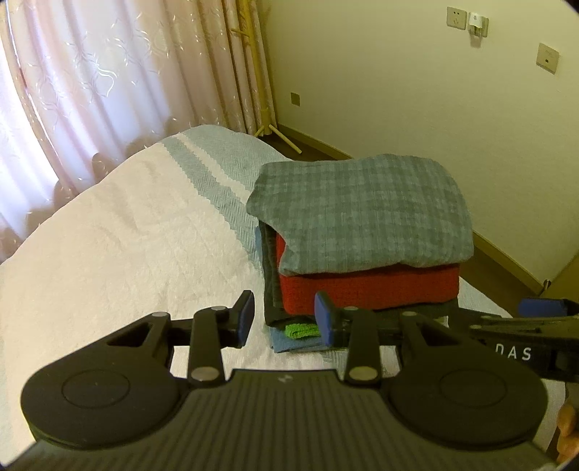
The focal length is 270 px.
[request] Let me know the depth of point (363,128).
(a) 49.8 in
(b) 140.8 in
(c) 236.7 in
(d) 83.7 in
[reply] (a)
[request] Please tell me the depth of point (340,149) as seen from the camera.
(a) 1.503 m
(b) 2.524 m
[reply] (a)
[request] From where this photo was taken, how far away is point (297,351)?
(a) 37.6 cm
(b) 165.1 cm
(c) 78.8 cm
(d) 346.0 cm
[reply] (a)
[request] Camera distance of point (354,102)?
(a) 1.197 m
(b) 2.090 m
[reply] (a)
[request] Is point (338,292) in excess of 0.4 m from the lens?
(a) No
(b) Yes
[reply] (a)
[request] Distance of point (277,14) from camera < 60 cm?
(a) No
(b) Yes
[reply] (a)
